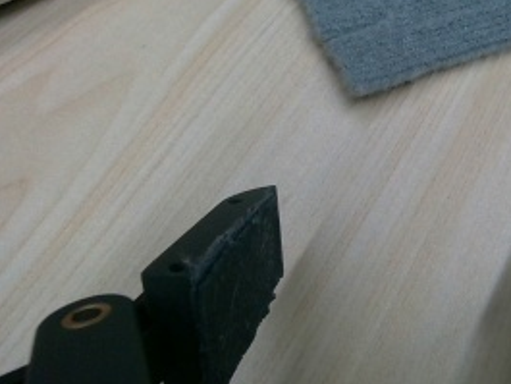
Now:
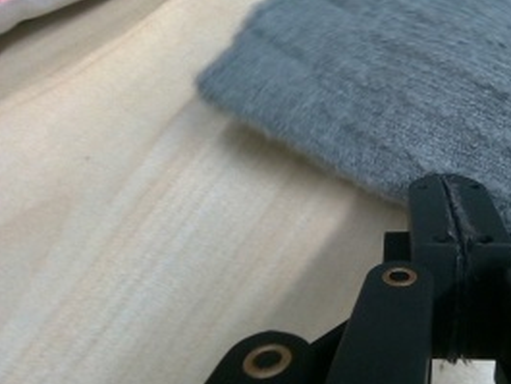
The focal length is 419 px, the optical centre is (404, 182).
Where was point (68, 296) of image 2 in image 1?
[134, 138]
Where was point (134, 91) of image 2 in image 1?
[176, 0]
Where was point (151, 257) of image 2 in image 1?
[195, 110]
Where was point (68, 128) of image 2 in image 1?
[129, 27]
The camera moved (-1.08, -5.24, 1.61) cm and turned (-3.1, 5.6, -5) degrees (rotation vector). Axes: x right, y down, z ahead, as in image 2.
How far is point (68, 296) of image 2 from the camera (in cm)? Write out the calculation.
Match in image 1: (134, 138)
Lens distortion: small
Without the rotation = (134, 138) rotated by (3.1, -5.6, 5) degrees = (76, 84)
Parallax in y = 84 − 296 = -212 px
Pixels from centre = 84 − 182 = -98 px
Depth = (focal length × move down − pixels from centre × move ahead) / parallax = (419 × (-5.24) − (-98) × 1.61) / (-212) = (-2195.56 − (-157.78)) / (-212) = -2037.78 / (-212) = 9.6 cm
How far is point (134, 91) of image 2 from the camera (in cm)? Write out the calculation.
Match in image 1: (176, 0)
Lens distortion: small
Without the rotation = (176, 0) rotated by (3.1, -5.6, 5) degrees = (132, -63)
Parallax in y = -63 − 91 = -154 px
Pixels from centre = -63 − 182 = -245 px
Depth = (focal length × move down − pixels from centre × move ahead) / parallax = (419 × (-5.24) − (-245) × 1.61) / (-154) = (-2195.56 − (-394.45)) / (-154) = -1801.11 / (-154) = 11.7 cm
